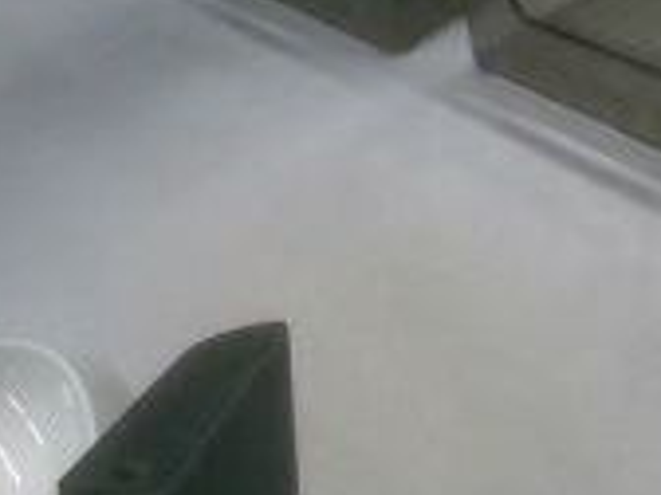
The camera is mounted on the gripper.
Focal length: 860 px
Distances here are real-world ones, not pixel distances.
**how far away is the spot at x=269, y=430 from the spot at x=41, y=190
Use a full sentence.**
Measured point to point, the spot at x=41, y=190 and the spot at x=269, y=430 are 0.286 metres apart.

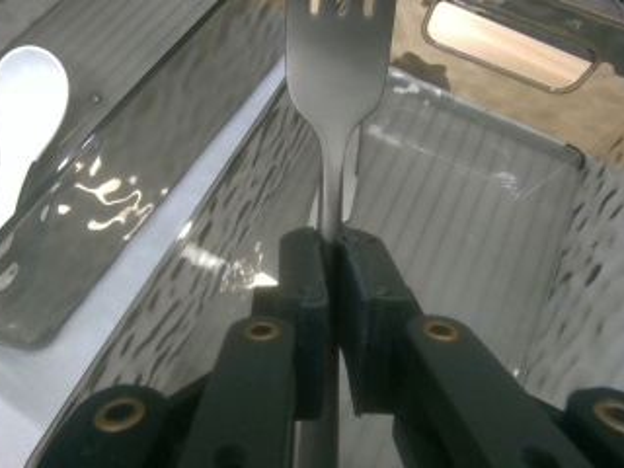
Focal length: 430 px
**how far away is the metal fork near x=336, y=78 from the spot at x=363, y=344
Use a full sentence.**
Measured point to point, the spot at x=363, y=344 and the metal fork near x=336, y=78 are 0.069 metres apart.

